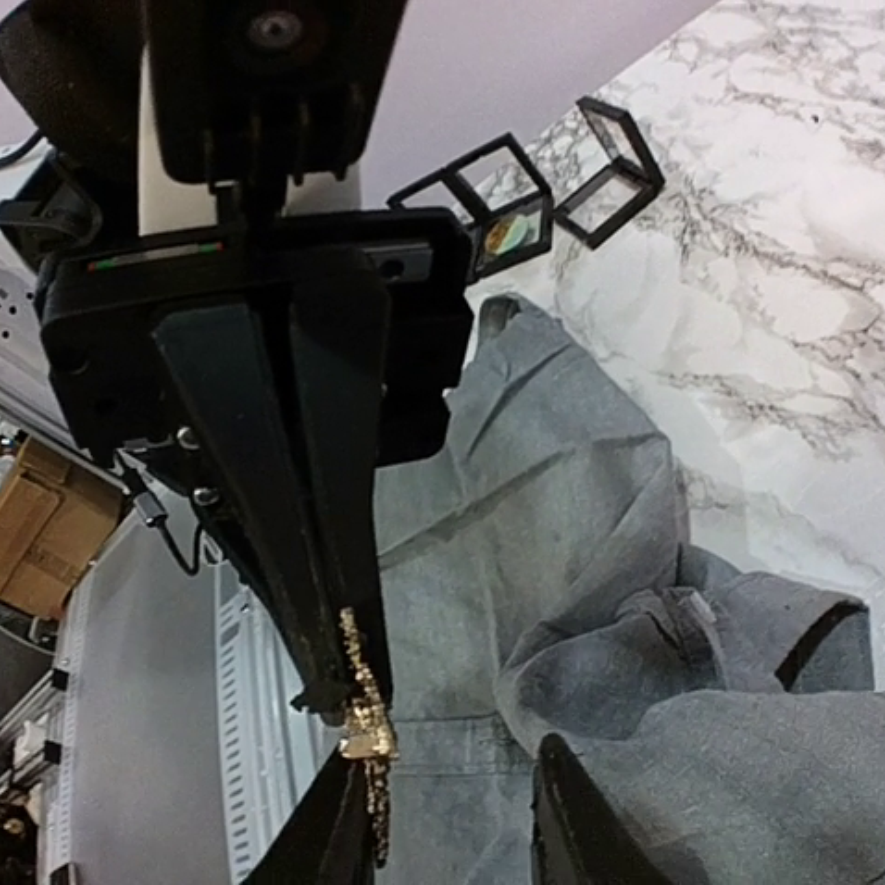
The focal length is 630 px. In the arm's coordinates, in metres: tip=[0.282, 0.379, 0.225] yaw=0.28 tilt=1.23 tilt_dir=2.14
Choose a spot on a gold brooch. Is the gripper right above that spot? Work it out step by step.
Gold brooch: at (365, 710)
Going straight down, the gripper lands at: (746, 799)
Offset right in the picture ~ -0.004 m
Offset up in the picture ~ 0.006 m
Picture right, in the arm's axes = (cos(yaw), sin(yaw)) = (cos(0.28), sin(0.28)) = (0.961, 0.276)
Picture up, in the arm's axes = (-sin(yaw), cos(yaw)) = (-0.276, 0.961)
Move = offset right * picture right + offset up * picture up = -0.004 * (0.961, 0.276) + 0.006 * (-0.276, 0.961) = (-0.005, 0.005) m
Target = tip + move = (0.282, 0.379) + (-0.005, 0.005) = (0.277, 0.384) m
Distance to move = sqrt((-0.005)**2 + 0.005**2) = 0.007 m
Lined up (within 0.02 m)? 0.007 < 0.02, so yes
